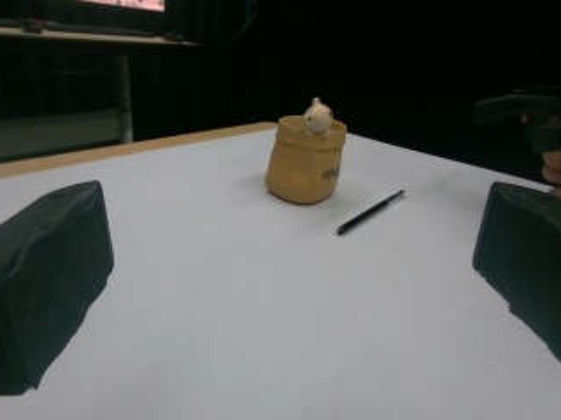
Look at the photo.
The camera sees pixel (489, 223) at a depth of 9.0 centimetres.
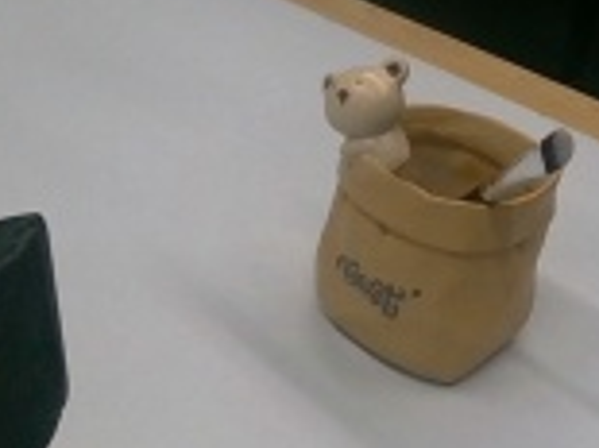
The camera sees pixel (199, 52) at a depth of 55.7 centimetres.
